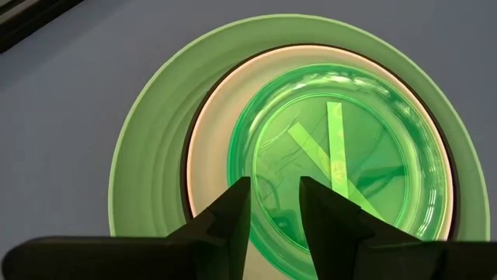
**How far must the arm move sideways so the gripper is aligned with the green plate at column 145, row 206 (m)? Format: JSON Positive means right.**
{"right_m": -0.082}

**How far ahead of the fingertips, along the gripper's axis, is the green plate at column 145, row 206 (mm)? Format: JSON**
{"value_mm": 48}

